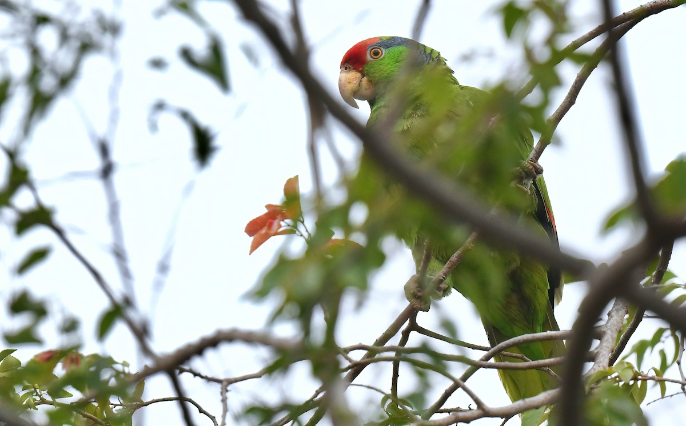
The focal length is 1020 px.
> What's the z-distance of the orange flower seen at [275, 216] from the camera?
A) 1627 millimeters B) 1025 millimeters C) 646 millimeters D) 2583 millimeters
C) 646 millimeters
